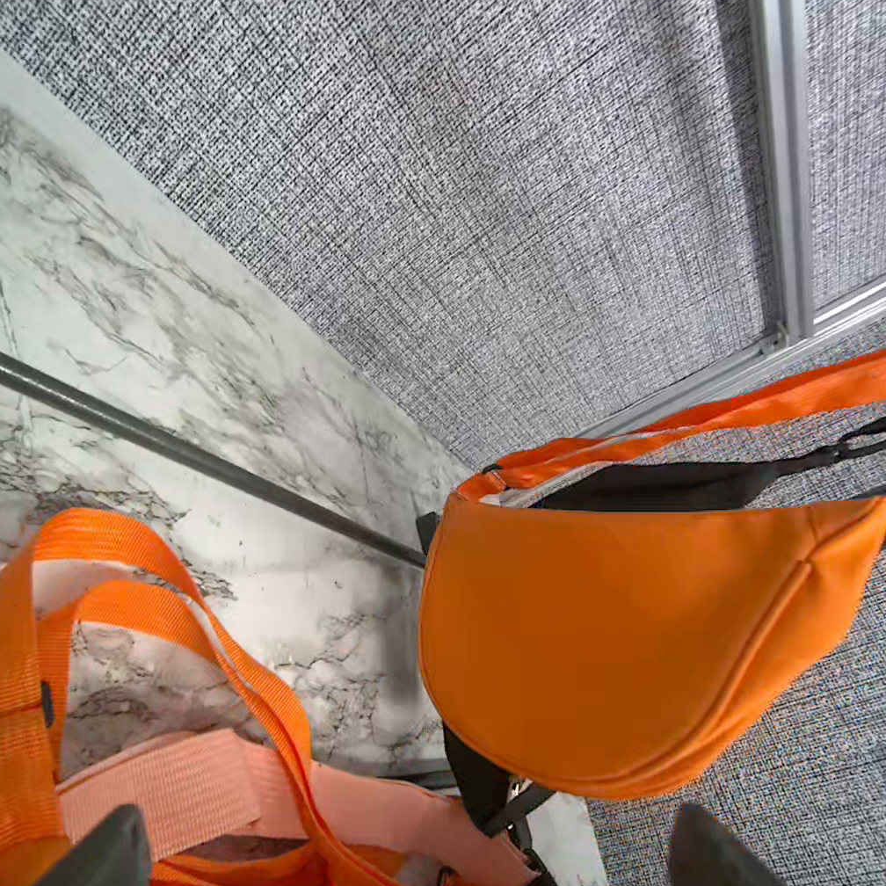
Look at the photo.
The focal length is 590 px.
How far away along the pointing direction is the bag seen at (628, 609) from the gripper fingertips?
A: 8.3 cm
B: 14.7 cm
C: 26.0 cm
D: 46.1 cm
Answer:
B: 14.7 cm
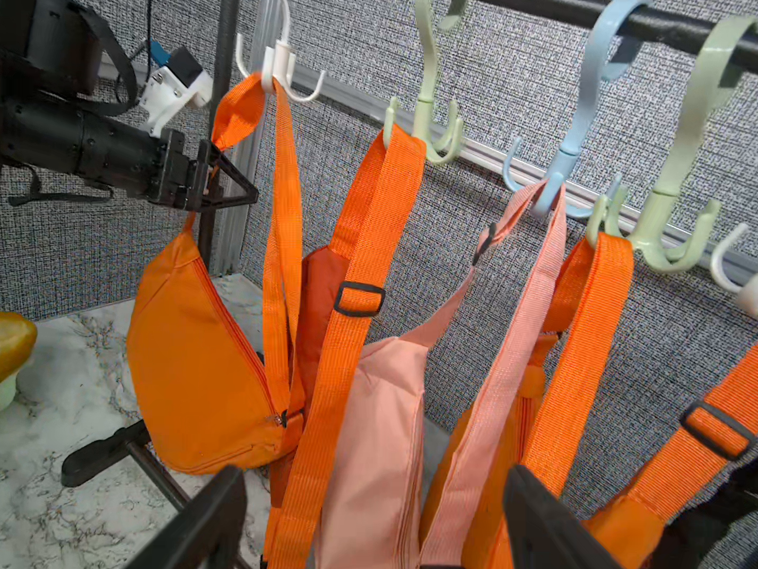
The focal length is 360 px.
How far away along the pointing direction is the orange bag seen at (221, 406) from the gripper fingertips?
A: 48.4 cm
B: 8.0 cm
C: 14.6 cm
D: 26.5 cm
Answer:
D: 26.5 cm
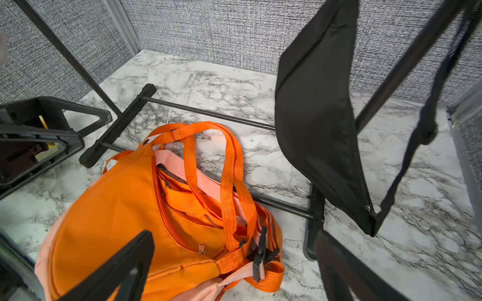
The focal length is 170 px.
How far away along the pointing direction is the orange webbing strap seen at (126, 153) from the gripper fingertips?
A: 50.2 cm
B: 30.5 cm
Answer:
B: 30.5 cm
